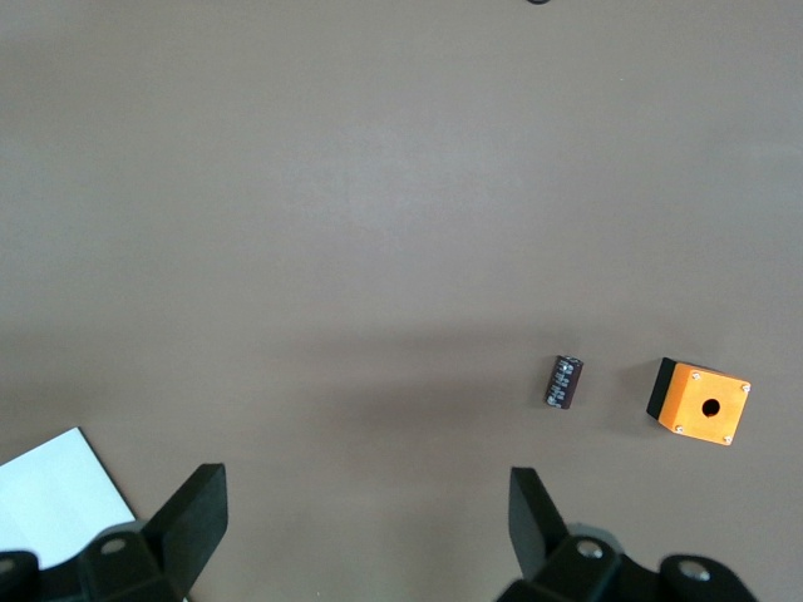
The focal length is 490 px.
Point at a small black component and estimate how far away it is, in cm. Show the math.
Position in the image: (567, 369)
Edge pixels: (555, 407), (571, 356)
Size in the image = sqrt((571 - 555)**2 + (407 - 356)**2) = 53 px
Real size ~ 6.5 cm
Distance = focal length * real size / size in the image = 490 * 6.5 / 53 = 60.1 cm
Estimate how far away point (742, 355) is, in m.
0.61
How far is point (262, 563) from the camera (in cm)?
65.2
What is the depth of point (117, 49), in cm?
56.9
